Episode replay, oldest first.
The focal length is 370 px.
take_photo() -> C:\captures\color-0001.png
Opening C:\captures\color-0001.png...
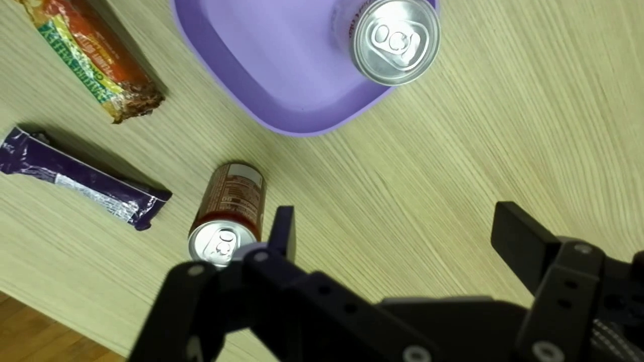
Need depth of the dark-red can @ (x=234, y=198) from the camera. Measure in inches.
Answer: 12 in
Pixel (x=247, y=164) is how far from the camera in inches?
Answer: 15 in
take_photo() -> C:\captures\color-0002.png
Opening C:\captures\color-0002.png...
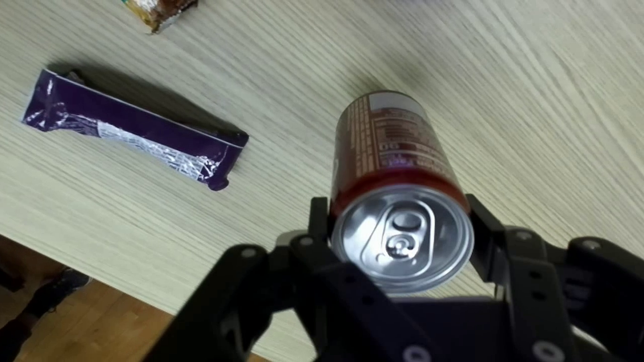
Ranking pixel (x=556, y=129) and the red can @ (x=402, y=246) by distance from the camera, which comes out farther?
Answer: pixel (x=556, y=129)
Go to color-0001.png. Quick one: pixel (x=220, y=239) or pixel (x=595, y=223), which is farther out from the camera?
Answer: pixel (x=595, y=223)
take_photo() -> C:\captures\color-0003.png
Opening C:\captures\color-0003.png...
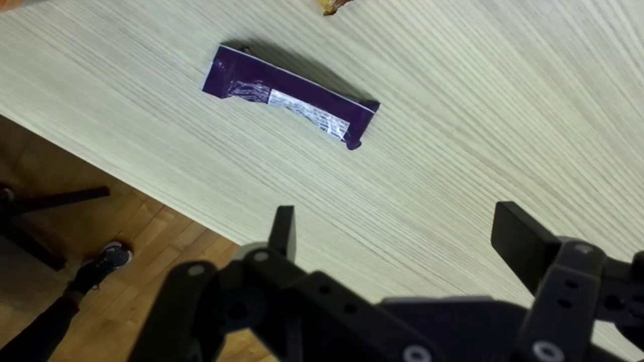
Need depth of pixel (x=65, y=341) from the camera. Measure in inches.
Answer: 74 in
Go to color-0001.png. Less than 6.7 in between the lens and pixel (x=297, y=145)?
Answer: no
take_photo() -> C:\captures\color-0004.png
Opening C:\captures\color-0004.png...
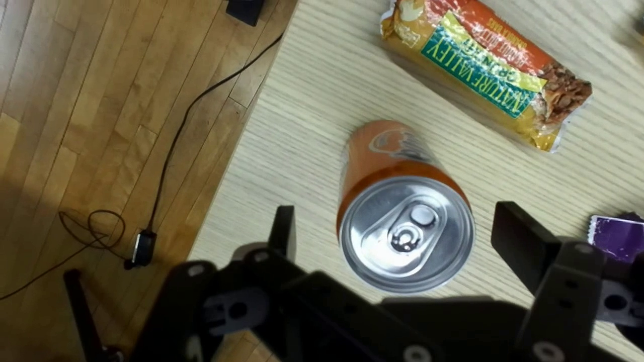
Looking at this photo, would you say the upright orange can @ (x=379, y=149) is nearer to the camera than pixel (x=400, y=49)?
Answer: yes
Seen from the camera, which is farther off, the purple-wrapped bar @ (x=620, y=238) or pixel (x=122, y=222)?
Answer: pixel (x=122, y=222)
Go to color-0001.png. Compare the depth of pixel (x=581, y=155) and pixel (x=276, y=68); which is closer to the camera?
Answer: pixel (x=276, y=68)
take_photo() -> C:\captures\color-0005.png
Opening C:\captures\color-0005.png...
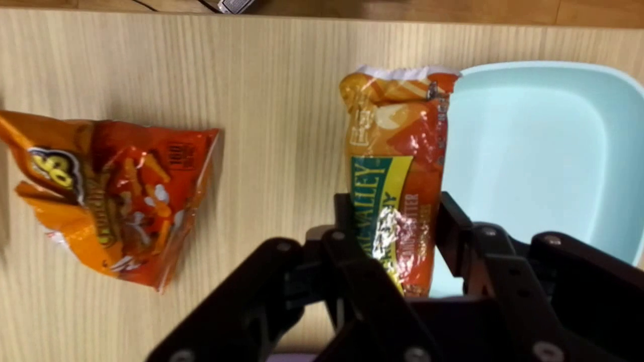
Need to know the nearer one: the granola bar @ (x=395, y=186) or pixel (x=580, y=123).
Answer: the granola bar @ (x=395, y=186)
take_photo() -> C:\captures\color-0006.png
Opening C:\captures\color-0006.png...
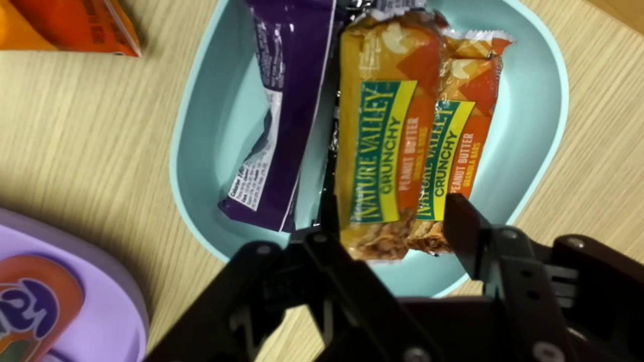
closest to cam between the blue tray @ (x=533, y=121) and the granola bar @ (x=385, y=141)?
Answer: the granola bar
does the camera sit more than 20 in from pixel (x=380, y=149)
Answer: no
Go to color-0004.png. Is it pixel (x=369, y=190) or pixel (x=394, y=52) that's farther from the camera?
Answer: pixel (x=394, y=52)
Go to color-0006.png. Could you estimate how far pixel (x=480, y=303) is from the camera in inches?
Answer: 4 in
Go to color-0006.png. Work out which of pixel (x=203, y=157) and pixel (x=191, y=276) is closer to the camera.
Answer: pixel (x=203, y=157)
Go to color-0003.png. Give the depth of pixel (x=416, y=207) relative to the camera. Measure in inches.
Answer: 15 in
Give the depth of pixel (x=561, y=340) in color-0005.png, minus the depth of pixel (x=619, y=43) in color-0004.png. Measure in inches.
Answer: -5 in
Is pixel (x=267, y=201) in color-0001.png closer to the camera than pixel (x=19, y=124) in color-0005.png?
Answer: no
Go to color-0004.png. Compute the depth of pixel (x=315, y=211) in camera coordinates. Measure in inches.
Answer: 10 in
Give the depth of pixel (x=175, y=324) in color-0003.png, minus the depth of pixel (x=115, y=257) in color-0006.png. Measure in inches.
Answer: -6 in
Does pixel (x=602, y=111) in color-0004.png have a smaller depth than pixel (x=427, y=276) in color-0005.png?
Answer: no
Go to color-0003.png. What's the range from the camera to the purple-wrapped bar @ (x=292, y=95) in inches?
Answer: 12 in
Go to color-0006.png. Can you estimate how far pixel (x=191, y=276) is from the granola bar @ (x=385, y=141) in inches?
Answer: 7 in
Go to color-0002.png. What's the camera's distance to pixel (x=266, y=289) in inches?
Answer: 5 in
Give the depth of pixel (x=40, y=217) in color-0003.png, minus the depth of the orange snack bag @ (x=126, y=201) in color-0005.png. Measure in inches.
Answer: 47 in
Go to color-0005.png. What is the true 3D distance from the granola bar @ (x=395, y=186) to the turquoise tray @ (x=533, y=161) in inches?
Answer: 7 in
